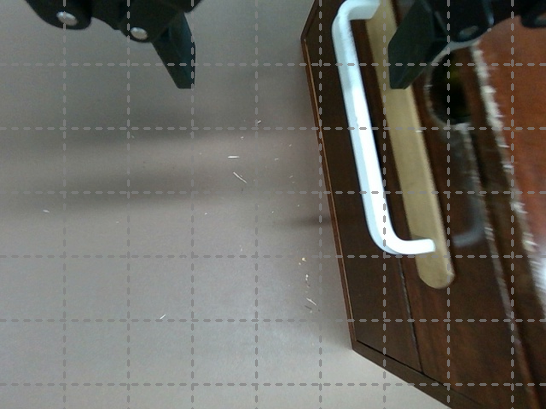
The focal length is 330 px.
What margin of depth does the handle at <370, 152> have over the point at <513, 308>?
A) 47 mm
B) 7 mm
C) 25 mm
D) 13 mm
A

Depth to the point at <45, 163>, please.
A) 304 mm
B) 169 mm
A

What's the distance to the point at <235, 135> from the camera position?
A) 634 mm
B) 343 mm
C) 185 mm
B

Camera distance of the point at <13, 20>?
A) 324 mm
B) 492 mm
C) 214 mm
A

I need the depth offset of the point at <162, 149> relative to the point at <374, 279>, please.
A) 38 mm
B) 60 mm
B

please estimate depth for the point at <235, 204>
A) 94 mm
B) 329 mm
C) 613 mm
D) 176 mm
B

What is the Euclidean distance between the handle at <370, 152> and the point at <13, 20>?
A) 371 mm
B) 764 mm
A

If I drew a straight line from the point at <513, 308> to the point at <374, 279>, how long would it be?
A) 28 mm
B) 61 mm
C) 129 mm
C

